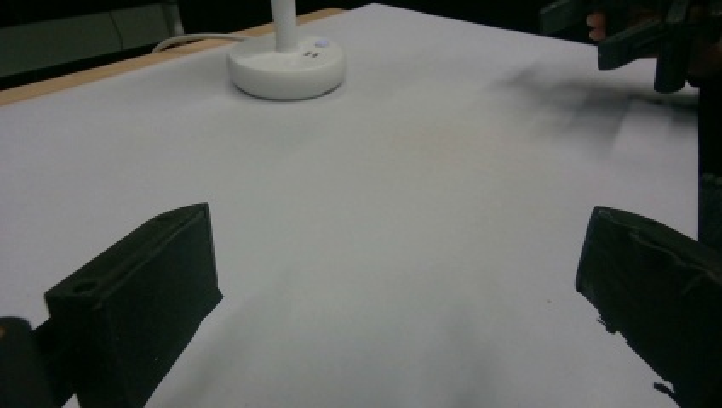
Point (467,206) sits twenty-four centimetres from the camera.
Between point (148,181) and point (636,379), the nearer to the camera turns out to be point (636,379).
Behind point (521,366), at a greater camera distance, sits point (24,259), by four centimetres.
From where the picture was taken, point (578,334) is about seventeen centimetres away.
